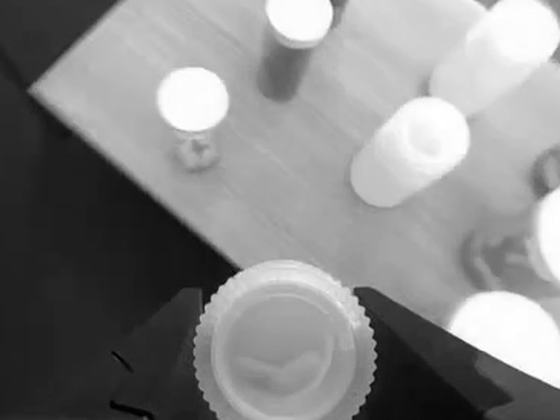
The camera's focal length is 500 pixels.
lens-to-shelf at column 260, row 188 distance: 25.1 centimetres
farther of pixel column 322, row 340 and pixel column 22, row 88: Pixel column 22, row 88
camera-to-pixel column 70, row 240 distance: 27.7 centimetres
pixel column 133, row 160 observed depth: 24.5 centimetres
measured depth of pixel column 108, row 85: 25.1 centimetres
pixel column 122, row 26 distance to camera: 25.9 centimetres
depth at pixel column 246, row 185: 25.0 centimetres
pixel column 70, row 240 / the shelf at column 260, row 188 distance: 11.6 centimetres
